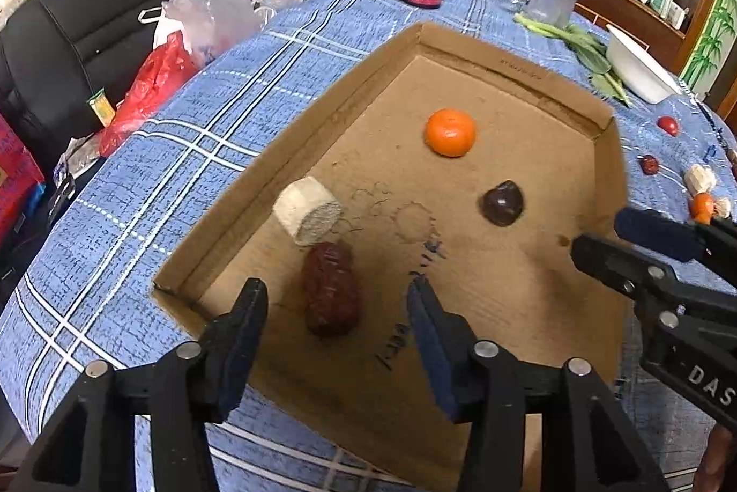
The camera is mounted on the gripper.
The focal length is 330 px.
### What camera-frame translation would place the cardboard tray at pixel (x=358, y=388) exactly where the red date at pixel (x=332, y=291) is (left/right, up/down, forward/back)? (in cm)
Left by 1.2 centimeters, up by 4.7 centimeters and forward by 0.3 centimeters

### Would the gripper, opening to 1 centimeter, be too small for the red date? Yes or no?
Yes

